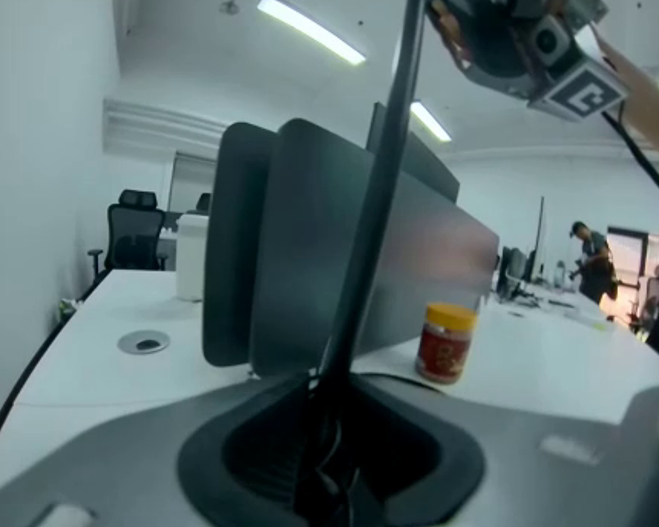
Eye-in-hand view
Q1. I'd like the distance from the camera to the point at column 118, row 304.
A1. about 32.6 cm

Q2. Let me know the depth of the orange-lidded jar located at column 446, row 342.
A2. about 25.3 cm

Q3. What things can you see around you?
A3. I see white desks, grey divider panels, a lidded jar, an office chair, ceiling lights and a person in the background.

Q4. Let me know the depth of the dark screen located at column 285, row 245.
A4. about 19.5 cm

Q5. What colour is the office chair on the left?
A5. Black

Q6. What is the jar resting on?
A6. A white desk

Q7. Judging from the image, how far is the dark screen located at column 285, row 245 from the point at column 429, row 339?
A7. about 20.7 cm

